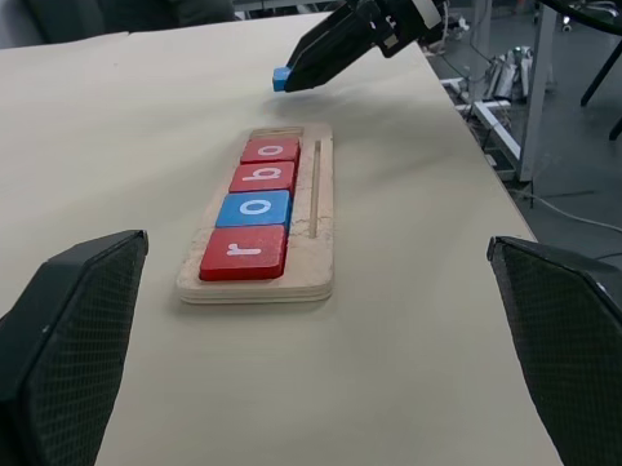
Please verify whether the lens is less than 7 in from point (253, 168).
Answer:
No.
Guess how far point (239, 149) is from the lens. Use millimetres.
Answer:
353 mm.
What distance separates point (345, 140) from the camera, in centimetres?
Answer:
35.5 cm.
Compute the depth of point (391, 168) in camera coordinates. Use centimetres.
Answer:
31.3 cm.
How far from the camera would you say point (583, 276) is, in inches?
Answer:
3.0 in.
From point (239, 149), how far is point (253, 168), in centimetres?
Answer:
6.8 cm.
